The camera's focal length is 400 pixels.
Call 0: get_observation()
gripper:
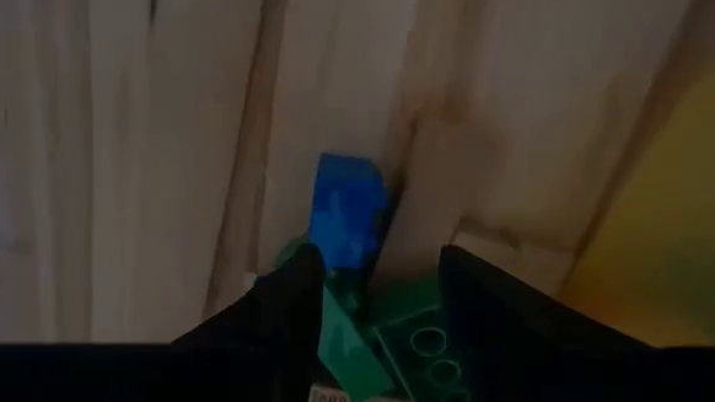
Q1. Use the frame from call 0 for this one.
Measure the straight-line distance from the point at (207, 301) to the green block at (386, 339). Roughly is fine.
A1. Roughly 9 cm in a straight line.

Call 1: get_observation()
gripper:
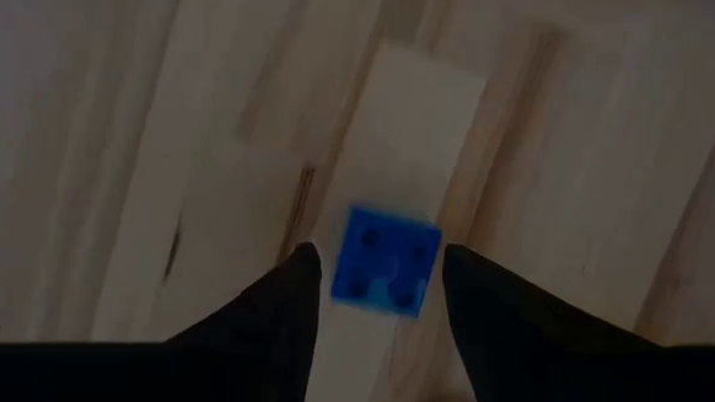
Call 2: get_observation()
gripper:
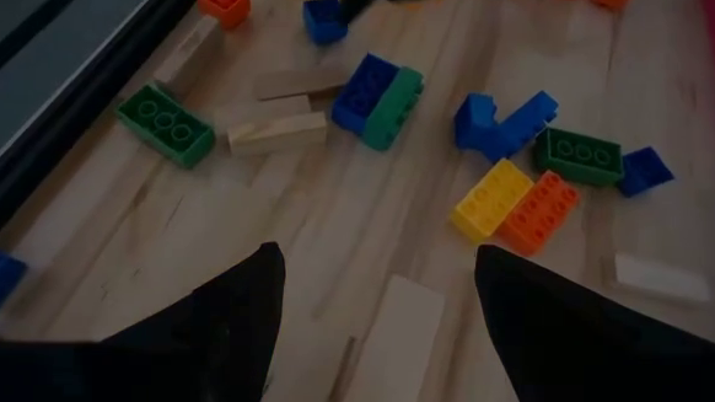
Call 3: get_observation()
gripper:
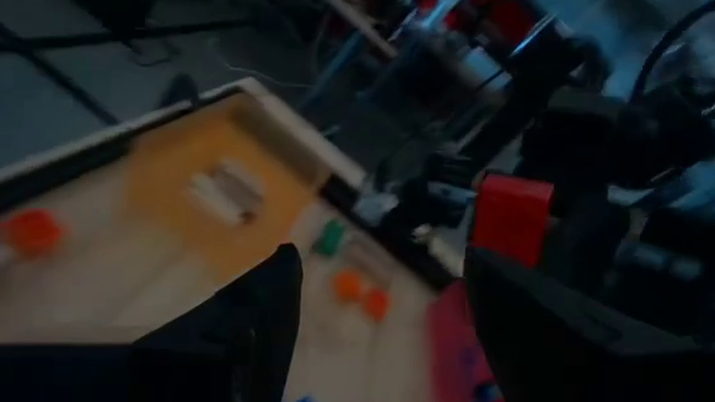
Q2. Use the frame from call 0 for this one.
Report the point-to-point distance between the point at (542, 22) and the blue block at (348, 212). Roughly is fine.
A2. 10 cm or so.

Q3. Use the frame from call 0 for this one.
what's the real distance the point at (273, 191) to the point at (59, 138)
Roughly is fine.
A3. Around 9 cm.

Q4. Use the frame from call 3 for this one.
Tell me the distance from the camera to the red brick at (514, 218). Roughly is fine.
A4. Maybe 22 cm.

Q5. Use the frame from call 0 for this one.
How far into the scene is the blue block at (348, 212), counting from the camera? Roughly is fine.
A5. 14 cm or so.

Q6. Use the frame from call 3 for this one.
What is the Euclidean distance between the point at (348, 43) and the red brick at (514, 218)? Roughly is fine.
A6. It's about 284 cm.

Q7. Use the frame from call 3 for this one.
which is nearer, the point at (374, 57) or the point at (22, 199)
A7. The nearer one is the point at (22, 199).

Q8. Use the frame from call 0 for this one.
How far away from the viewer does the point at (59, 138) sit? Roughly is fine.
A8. About 15 cm from the camera.

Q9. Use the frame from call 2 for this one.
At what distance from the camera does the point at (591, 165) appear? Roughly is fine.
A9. I'd estimate 32 cm.

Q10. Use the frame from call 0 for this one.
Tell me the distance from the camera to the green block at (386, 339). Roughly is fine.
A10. 15 cm.

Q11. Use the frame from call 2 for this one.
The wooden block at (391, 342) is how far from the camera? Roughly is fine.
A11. Around 26 cm.

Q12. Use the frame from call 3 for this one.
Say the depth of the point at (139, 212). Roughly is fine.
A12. Approximately 43 cm.

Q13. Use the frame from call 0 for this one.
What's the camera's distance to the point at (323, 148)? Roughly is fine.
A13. About 16 cm.

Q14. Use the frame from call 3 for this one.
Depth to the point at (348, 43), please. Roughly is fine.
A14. Maybe 282 cm.

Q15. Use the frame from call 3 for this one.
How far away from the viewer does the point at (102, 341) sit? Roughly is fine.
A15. Somewhere near 31 cm.

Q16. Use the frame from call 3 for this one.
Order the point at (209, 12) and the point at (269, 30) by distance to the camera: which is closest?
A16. The point at (209, 12) is closest.

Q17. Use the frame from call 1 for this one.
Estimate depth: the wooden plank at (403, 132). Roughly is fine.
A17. Depth: 15 cm.

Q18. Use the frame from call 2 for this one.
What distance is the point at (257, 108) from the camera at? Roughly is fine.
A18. About 30 cm.

